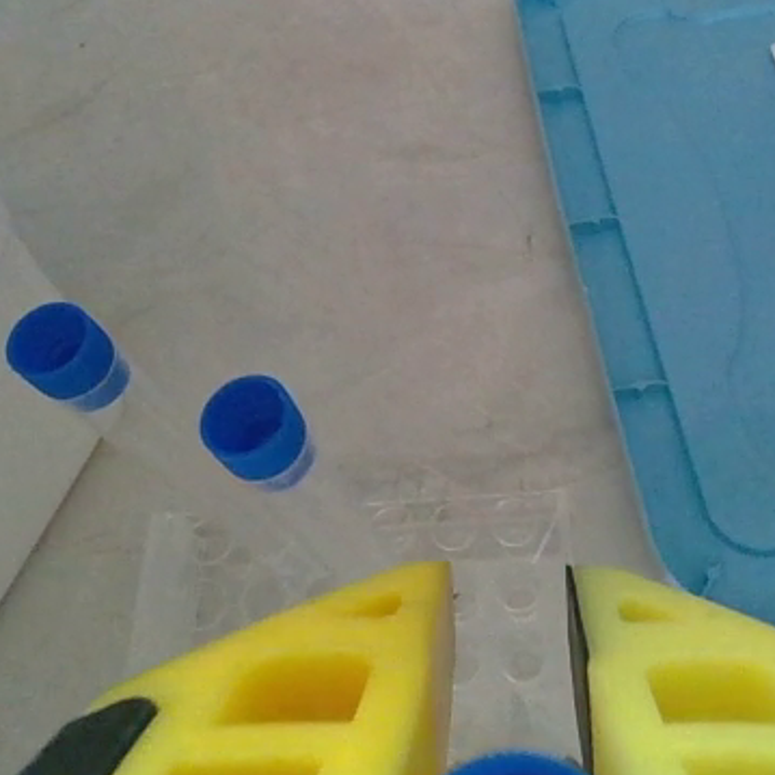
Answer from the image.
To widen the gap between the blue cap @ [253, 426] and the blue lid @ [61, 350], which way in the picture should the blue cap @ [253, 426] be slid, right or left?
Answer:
Right
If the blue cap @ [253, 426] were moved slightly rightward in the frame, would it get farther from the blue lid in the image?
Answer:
Yes
